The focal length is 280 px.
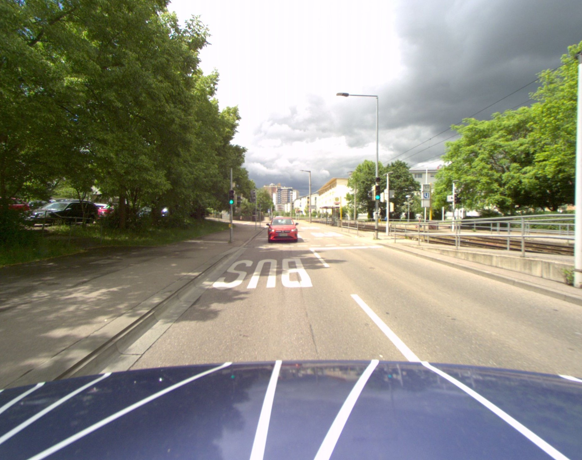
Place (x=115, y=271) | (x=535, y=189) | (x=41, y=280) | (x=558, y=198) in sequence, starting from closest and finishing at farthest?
(x=41, y=280)
(x=115, y=271)
(x=535, y=189)
(x=558, y=198)

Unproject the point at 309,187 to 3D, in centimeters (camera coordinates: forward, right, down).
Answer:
(5223, 333, -785)

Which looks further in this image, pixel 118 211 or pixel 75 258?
pixel 118 211

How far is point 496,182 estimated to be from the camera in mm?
27595

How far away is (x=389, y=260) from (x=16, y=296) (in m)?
10.4

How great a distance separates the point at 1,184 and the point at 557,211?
3706cm

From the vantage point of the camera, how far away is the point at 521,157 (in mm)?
26068

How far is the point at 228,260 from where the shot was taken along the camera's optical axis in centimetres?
1027

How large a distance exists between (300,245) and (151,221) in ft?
33.2

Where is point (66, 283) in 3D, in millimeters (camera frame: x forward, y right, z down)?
(6237, -5062, 1204)

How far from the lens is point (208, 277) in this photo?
7.50 metres

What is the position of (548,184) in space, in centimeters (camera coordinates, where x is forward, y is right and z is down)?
(2300, 2001, -357)

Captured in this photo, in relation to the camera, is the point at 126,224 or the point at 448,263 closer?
the point at 448,263

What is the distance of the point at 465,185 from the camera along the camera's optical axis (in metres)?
25.3

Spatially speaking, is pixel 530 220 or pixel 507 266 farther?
pixel 530 220

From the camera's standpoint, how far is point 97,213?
16.9 m

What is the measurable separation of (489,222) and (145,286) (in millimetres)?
28949

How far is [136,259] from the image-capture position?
9882 mm

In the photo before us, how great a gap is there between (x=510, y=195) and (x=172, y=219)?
29771 millimetres

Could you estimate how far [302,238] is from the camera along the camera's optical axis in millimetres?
21236

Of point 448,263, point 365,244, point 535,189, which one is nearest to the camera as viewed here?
point 448,263

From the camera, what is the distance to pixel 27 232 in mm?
9685

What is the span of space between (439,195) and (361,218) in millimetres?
45586
